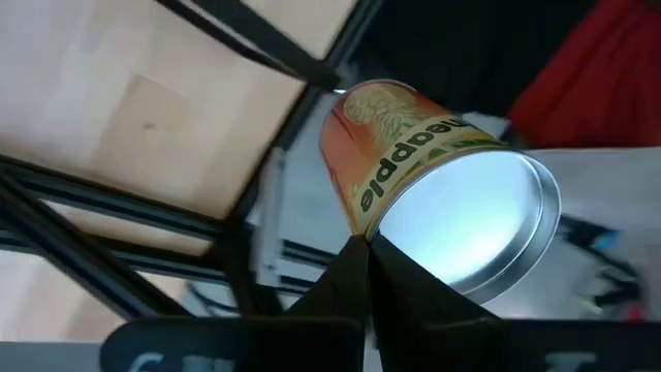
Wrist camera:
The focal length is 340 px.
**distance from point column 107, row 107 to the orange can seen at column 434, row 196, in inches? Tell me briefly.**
Just about 11.9 in.

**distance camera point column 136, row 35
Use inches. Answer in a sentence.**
The depth is 11.0 in.

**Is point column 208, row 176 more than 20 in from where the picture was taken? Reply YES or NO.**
NO

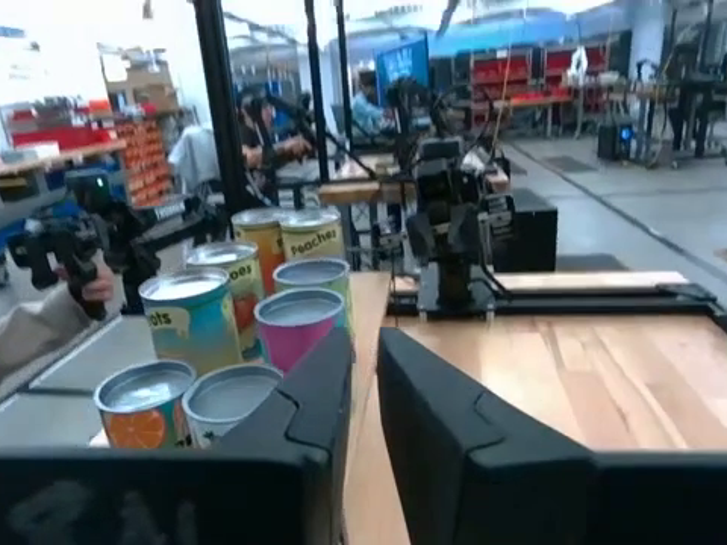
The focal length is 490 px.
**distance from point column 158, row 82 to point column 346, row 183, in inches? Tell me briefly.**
Just about 132.0 in.

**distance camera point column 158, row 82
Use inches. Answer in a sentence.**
The depth is 175.3 in.

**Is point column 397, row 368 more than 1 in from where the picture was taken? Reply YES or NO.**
YES

